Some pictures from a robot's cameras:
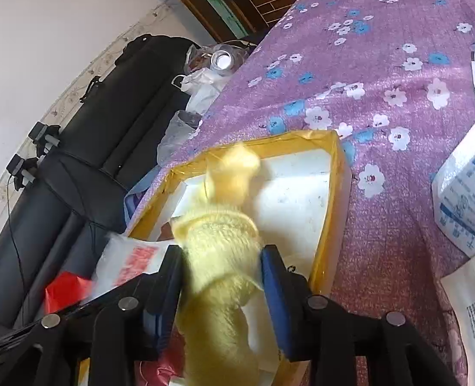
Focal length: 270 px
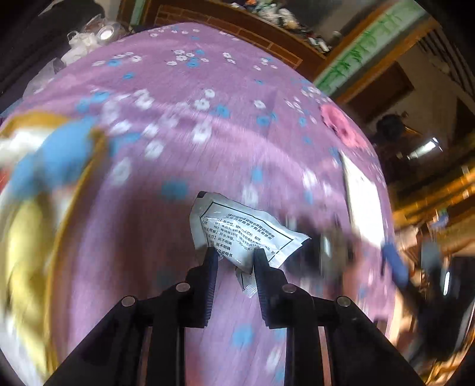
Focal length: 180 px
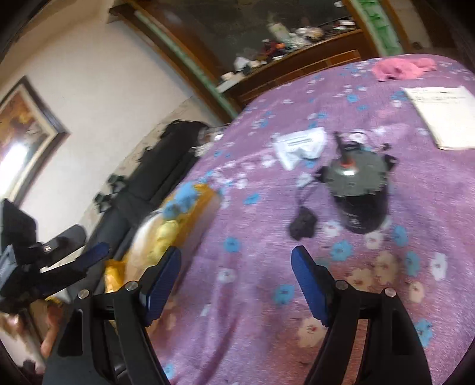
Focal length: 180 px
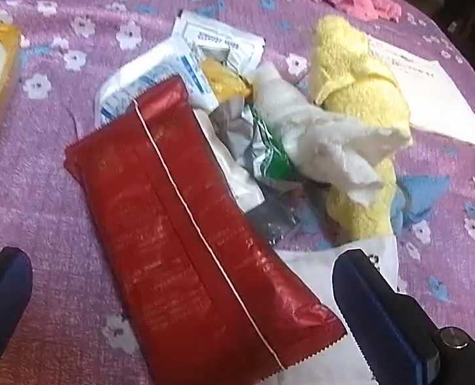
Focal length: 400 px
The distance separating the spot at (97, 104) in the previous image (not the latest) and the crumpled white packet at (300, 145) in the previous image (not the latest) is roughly 67 inches.
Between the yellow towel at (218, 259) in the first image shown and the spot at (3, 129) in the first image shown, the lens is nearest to the yellow towel at (218, 259) in the first image shown.
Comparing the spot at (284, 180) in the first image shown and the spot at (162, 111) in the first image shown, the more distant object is the spot at (162, 111) in the first image shown.
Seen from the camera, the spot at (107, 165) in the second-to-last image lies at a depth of 47 inches.
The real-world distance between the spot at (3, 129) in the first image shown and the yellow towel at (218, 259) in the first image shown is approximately 52 inches.
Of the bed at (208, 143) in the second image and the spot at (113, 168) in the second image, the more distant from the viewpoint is the bed at (208, 143) in the second image.
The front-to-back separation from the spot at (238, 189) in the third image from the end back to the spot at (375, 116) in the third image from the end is 102 inches.
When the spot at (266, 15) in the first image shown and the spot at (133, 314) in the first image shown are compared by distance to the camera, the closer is the spot at (133, 314) in the first image shown.
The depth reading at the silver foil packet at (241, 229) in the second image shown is 5 inches.
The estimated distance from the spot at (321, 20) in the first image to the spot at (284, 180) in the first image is 13 inches.
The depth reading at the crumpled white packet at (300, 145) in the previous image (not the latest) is 10 inches.
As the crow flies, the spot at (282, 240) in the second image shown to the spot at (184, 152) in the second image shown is 5 inches.
